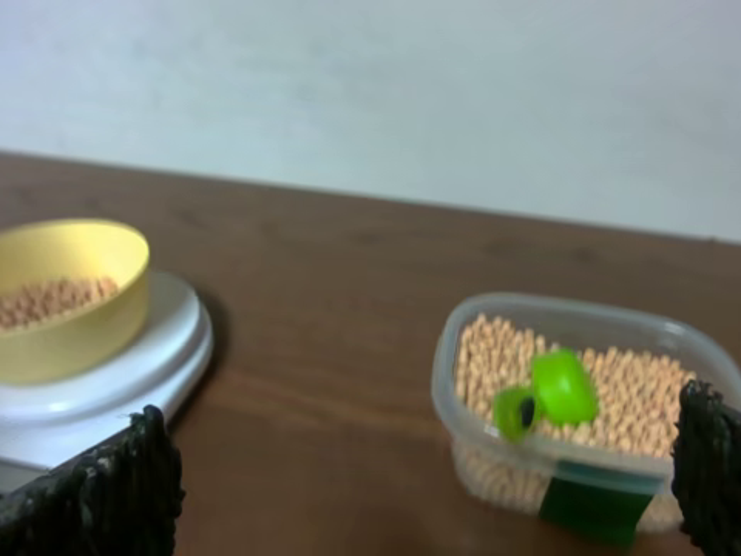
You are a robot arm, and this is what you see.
left or right to line up w/ the white scale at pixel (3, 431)? Tell me briefly.
Going by the photo, left.
What is the remaining forward travel for the fingers to reach the pale yellow bowl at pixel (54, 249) in centimetres? Tell me briefly.
23.1 cm in the pointing direction.
I need the approach-axis distance from the fingertips to the white scale. Report lengths in centimetres. Tell me briefly.
Estimated 12.9 cm.
Would the gripper have to move left or right to meet the pale yellow bowl? Tell me briefly.
The pale yellow bowl? left.
